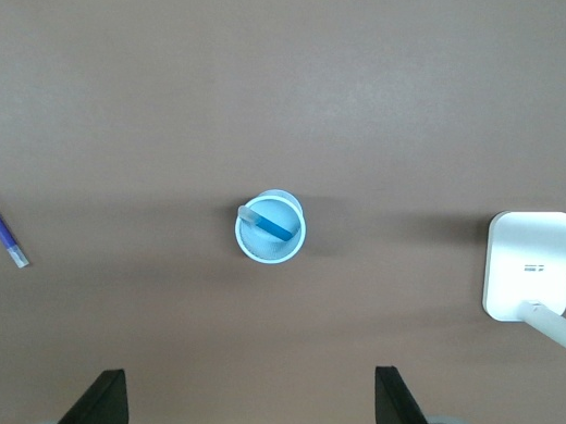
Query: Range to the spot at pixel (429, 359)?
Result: 66.4 cm
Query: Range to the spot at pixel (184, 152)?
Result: 62.2 cm
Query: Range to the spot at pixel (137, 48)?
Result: 59.9 cm
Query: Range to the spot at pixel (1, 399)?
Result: 70.2 cm
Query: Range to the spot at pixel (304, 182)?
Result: 62.4 cm
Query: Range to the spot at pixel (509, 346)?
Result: 65.7 cm
